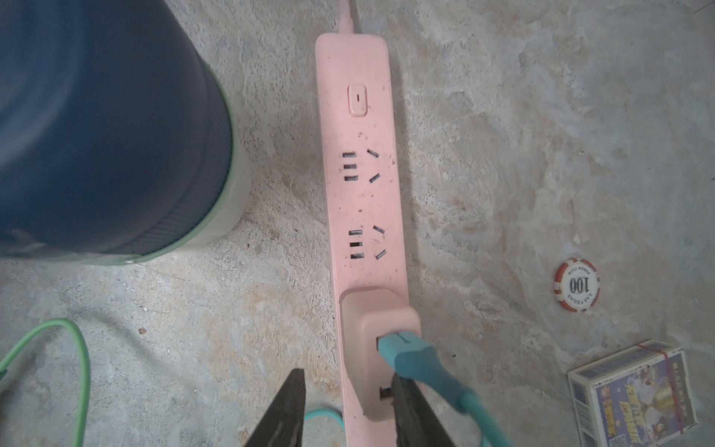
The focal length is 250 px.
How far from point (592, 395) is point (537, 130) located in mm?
191

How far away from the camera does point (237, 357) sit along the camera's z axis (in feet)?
0.529

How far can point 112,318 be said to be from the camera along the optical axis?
0.496ft

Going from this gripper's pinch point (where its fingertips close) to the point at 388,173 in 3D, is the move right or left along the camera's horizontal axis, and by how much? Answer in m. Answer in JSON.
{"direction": "right", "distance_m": 0.025}

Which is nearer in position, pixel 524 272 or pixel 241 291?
pixel 241 291

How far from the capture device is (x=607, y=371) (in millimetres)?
188

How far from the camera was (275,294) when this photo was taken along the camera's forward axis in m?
0.166

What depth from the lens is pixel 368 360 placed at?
9.8 centimetres

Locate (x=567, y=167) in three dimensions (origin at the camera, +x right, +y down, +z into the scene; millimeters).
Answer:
(183, -54, 206)

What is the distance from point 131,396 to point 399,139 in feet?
0.764

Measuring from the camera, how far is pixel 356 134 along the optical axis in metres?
0.148

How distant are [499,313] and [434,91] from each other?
0.165m

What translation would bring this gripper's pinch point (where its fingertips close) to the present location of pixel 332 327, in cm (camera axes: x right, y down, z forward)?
(-1.0, 0.7, 7.7)

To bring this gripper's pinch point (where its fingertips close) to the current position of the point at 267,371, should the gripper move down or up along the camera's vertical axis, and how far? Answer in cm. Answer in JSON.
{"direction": "down", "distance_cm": 3.1}

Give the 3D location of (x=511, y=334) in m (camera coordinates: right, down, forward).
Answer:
(0.127, 0.070, 0.193)

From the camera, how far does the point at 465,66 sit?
0.636ft

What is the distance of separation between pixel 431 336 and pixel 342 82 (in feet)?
0.557

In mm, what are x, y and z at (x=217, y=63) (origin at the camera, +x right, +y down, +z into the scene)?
(-85, -107, 165)

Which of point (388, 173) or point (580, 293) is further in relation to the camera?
point (580, 293)

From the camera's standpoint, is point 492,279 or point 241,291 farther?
point 492,279

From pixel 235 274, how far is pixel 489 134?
21.0 cm

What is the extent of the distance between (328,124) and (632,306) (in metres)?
0.285

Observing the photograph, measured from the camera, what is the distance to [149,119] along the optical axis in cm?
6.0

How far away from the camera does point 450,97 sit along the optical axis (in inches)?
7.51

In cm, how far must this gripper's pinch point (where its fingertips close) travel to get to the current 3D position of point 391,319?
2.7
